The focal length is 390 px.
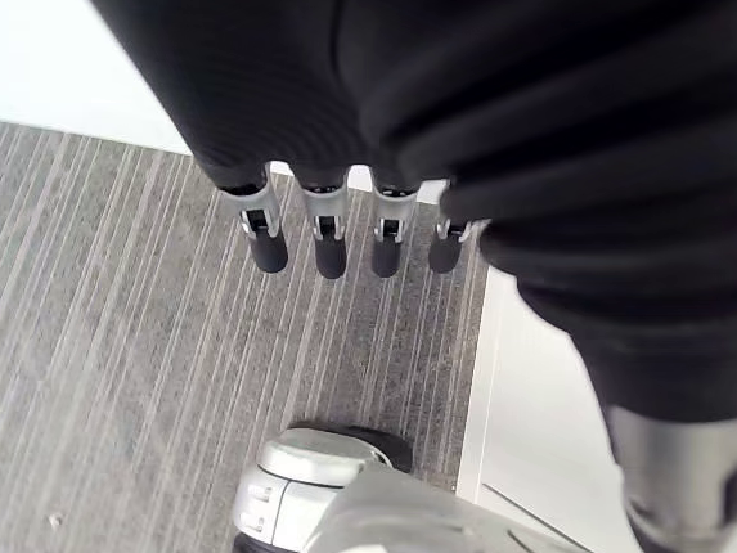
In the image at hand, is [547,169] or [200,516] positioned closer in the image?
[547,169]

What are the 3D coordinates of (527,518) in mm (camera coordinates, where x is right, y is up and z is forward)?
(149, -226, 354)

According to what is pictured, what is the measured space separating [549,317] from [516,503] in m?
0.397

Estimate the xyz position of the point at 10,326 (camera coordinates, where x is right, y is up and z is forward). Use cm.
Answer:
(-50.9, -7.1, 58.3)

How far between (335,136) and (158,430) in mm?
614

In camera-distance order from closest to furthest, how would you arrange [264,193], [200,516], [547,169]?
[547,169], [264,193], [200,516]

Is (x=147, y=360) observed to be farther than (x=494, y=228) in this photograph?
Yes

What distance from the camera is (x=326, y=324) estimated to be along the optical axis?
59.3 cm

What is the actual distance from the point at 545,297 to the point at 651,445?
4.0cm

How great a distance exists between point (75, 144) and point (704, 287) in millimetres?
795

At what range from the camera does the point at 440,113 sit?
62mm

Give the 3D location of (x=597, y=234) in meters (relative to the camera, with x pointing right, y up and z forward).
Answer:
(0.037, 0.007, 0.060)

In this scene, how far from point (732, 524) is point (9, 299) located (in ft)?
2.578

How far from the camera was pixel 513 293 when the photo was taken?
50.6cm

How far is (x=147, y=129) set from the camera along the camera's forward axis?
600mm

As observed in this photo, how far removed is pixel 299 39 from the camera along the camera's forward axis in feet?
0.204

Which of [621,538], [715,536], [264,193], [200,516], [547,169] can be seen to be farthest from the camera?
[200,516]

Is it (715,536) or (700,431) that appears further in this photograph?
(715,536)

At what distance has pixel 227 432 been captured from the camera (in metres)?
0.566

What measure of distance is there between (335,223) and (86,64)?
20.37 inches

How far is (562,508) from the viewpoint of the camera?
0.304 meters

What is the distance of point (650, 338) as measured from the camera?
6.4 centimetres

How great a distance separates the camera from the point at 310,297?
1.968ft
